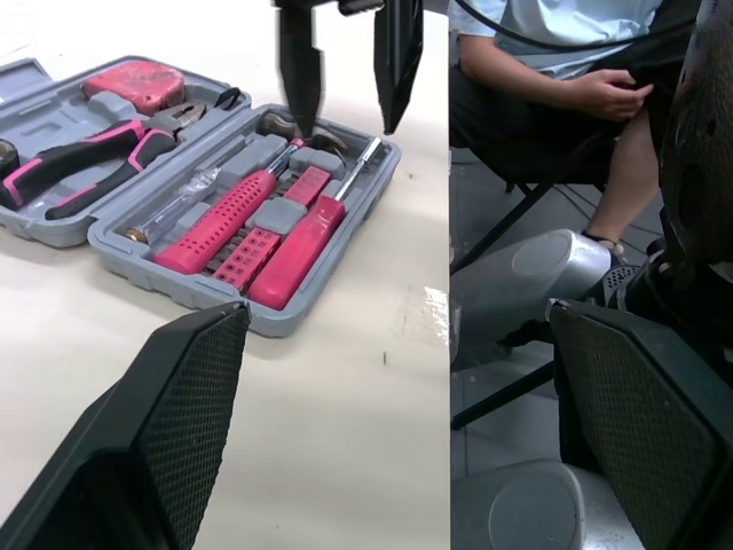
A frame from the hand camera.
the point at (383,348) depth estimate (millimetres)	233
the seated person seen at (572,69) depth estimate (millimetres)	898
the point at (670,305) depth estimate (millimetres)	261
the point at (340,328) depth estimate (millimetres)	237
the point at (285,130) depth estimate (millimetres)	340
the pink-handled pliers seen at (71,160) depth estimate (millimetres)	265
